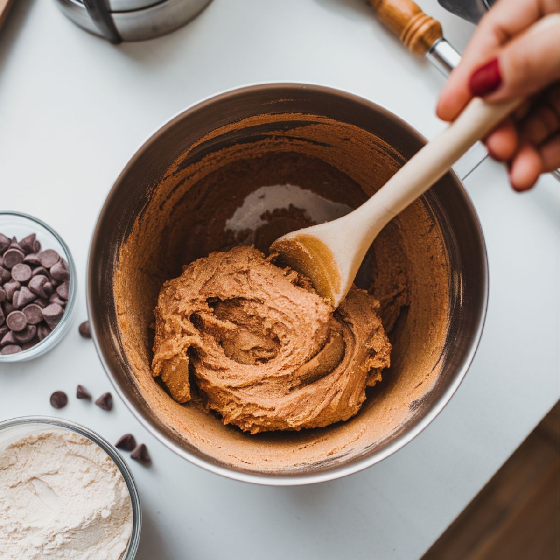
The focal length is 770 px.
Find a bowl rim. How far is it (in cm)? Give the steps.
Location: (363, 459)
Edges: (232, 89), (346, 473)
Apparent size = sqrt((346 - 232)^2 + (473 - 89)^2) = 401 px
Actual size: about 21.0 cm
Distance = focal length * actual size / apparent size = 770 * 21.0 / 401 = 40.3 cm
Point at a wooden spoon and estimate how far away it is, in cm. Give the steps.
Location: (369, 218)
Edges: (304, 274), (519, 101)
Apparent size = sqrt((519 - 304)^2 + (274 - 101)^2) = 276 px
Actual size: about 15.2 cm
Distance = focal length * actual size / apparent size = 770 * 15.2 / 276 = 42.4 cm
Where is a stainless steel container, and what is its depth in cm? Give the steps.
Location: (135, 207)
Edges: (115, 182), (468, 367)
Apparent size = sqrt((468 - 115)^2 + (367 - 182)^2) = 399 px
Actual size: about 21.8 cm
Distance = focal length * actual size / apparent size = 770 * 21.8 / 399 = 42.1 cm
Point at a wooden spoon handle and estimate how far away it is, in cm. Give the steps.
Location: (429, 164)
Edges: (355, 230), (518, 99)
Apparent size = sqrt((518 - 355)^2 + (230 - 99)^2) = 209 px
Actual size: about 10.3 cm
Distance = focal length * actual size / apparent size = 770 * 10.3 / 209 = 37.9 cm
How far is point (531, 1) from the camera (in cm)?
35.5
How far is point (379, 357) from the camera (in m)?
0.46
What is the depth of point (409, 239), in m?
0.47
